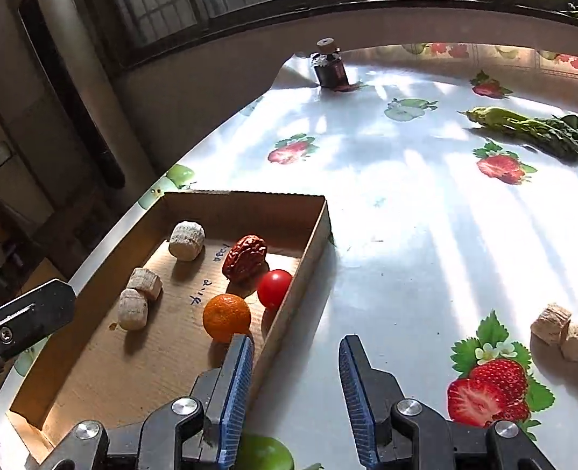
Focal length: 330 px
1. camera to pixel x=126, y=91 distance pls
1739 millimetres
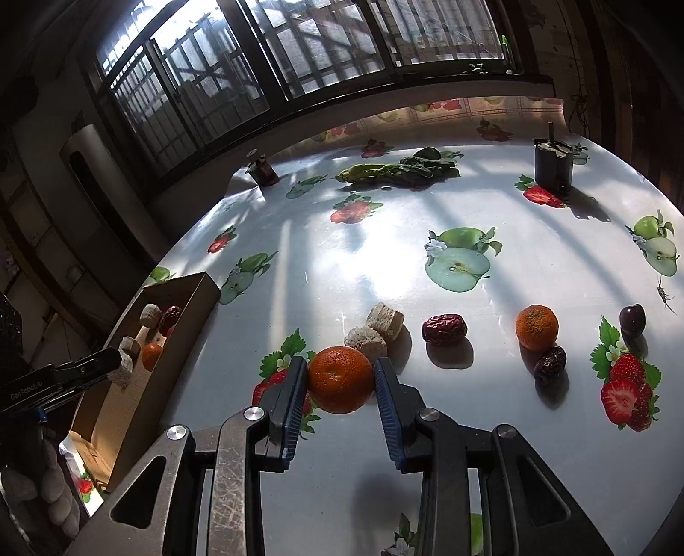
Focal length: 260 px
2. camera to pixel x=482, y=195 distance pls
279 millimetres
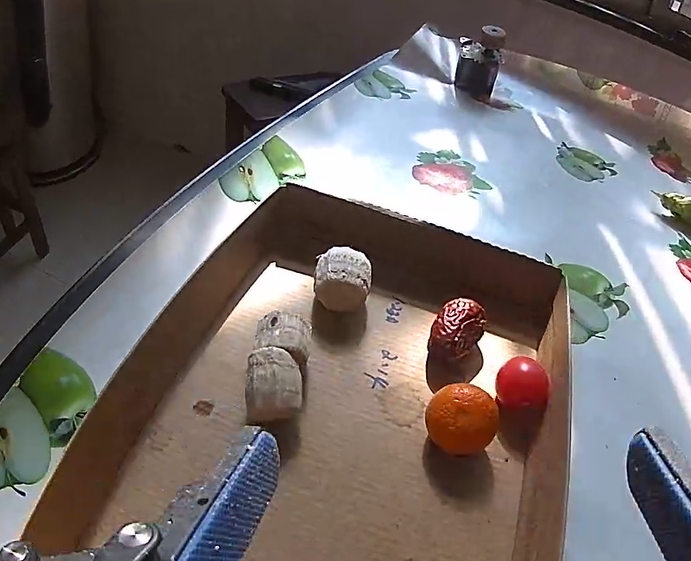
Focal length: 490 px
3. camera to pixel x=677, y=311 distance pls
335 millimetres
